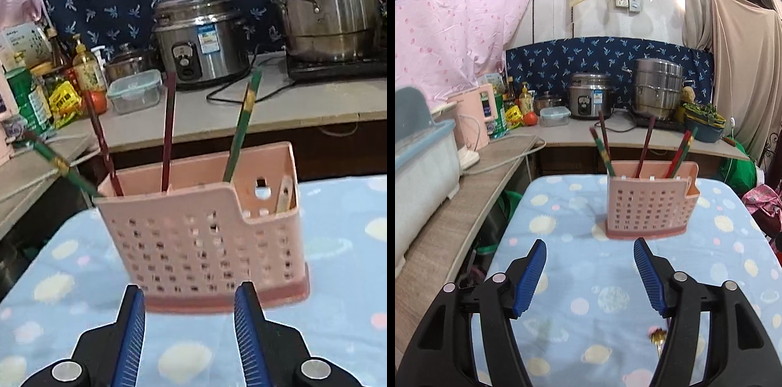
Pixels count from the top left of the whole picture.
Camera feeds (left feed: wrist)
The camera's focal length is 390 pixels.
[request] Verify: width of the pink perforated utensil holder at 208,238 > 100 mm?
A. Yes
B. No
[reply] A
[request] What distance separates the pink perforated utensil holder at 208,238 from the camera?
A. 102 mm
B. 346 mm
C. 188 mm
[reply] B
